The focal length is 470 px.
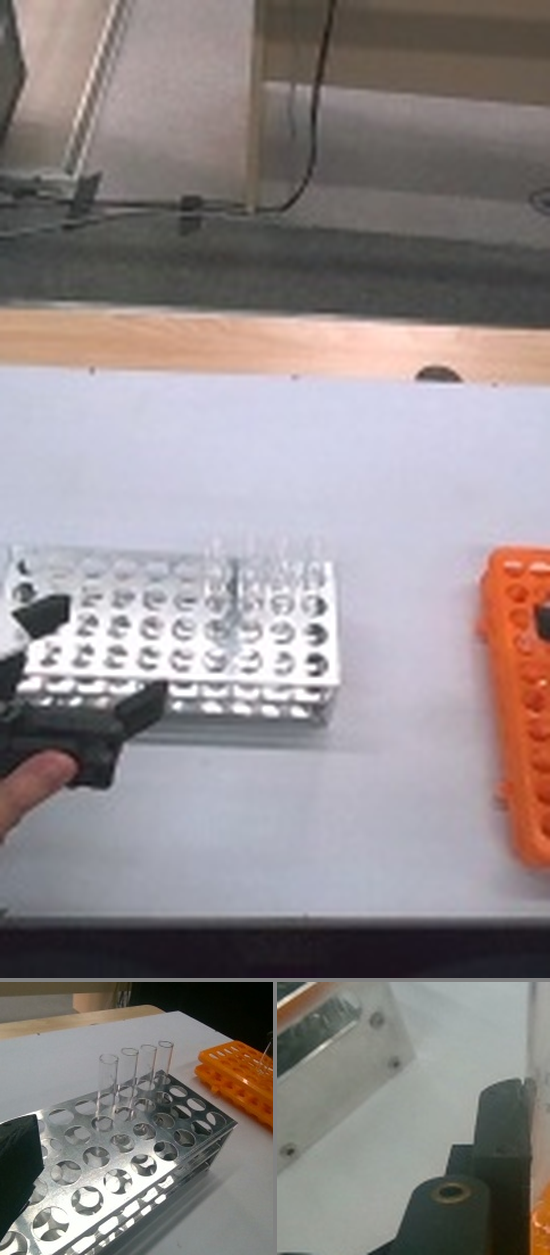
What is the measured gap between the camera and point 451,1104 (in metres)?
0.25

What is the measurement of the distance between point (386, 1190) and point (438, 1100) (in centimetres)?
5.6

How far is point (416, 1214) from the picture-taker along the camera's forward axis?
7.0 cm

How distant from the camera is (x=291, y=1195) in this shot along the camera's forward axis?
0.791 feet

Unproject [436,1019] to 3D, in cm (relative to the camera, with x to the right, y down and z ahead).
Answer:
(1.5, -6.0, 29.2)

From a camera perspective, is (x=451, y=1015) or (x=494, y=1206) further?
(x=451, y=1015)

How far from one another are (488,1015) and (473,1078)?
51mm

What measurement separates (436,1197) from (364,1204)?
15.8 centimetres

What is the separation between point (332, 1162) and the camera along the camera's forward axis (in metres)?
0.25

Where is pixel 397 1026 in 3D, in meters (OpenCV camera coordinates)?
(-0.007, -0.048, 0.255)

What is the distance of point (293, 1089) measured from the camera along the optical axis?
23.3cm

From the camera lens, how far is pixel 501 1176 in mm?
77

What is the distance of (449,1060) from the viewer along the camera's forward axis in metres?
0.27

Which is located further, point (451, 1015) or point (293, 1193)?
point (451, 1015)

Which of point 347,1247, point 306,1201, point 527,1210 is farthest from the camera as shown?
point 306,1201

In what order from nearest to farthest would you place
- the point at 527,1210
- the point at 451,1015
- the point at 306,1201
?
1. the point at 527,1210
2. the point at 306,1201
3. the point at 451,1015

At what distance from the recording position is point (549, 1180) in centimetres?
9.1

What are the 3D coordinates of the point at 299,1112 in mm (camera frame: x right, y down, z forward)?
(-52, -2, 242)

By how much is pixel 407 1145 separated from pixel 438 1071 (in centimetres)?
4.9

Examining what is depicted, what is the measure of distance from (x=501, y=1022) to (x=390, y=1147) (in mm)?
101

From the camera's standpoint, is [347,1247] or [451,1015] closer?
[347,1247]

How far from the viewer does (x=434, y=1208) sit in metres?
0.07

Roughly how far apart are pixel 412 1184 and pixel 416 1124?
0.04 metres
